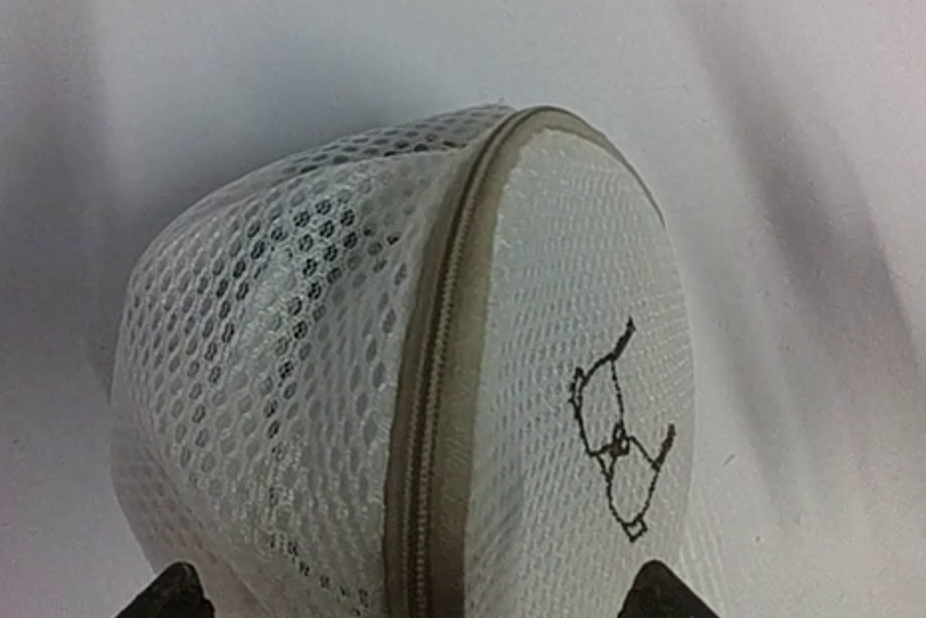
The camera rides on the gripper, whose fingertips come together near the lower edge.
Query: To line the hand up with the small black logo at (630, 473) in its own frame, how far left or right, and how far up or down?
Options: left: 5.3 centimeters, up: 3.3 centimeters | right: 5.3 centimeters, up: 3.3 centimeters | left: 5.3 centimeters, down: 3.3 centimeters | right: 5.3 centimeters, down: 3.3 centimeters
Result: right: 5.3 centimeters, down: 3.3 centimeters
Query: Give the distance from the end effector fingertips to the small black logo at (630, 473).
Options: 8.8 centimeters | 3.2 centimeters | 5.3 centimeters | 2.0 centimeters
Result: 8.8 centimeters
